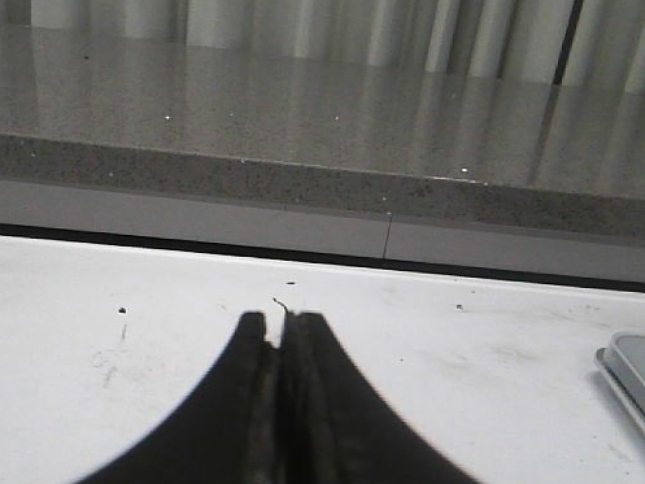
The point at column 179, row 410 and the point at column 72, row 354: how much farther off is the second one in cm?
My estimate is 34.9 cm.
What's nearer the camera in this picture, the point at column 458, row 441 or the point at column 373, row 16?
The point at column 458, row 441.
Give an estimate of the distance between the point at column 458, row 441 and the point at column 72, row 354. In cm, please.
About 25.6 cm apart.
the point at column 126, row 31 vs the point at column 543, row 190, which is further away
I think the point at column 126, row 31.
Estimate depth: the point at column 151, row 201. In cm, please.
Around 57.2 cm.
